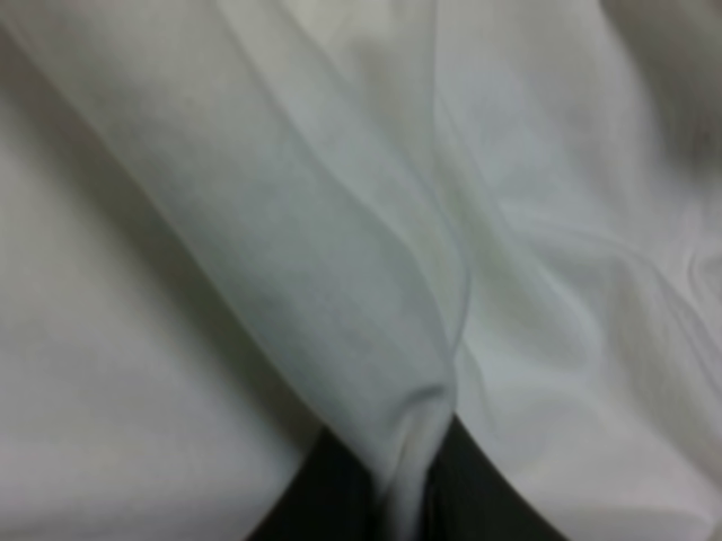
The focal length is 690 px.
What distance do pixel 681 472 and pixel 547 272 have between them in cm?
7.0

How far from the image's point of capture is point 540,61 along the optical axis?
0.546 feet

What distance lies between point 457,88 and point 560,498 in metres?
0.104

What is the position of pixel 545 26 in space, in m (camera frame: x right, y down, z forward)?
(0.044, -0.059, 0.166)

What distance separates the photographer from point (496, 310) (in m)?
0.165

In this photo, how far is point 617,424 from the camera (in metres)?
0.179

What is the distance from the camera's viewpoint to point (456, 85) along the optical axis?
158 millimetres

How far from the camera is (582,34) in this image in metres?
0.169

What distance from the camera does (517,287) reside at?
0.165m

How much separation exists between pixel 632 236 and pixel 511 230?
0.037 metres

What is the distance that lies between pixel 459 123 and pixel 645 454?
100mm

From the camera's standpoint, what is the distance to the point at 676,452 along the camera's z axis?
0.613ft

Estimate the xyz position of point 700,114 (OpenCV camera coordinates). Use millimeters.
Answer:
(90, -42, 185)

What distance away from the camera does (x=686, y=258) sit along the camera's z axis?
18.7 cm

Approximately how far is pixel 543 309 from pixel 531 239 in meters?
0.017

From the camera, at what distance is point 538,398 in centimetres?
17.1

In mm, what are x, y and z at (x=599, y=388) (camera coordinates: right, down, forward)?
(61, 30, 177)

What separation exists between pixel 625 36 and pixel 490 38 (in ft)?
0.126
